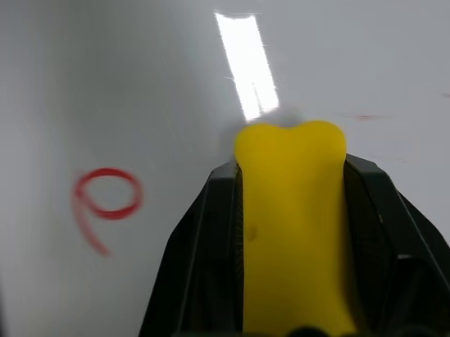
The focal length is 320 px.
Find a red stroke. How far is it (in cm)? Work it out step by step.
Pixel: (83, 201)
Opposite edges: (74, 187), (122, 218)
Apparent size = sqrt((122 - 74)**2 + (218 - 187)**2) = 57 px
Real size ~ 1.9 cm
Depth = focal length * real size / apparent size = 320 * 1.9 / 57 = 10.7 cm
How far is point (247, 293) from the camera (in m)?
0.076
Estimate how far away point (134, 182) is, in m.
0.107
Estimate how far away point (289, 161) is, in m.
0.090
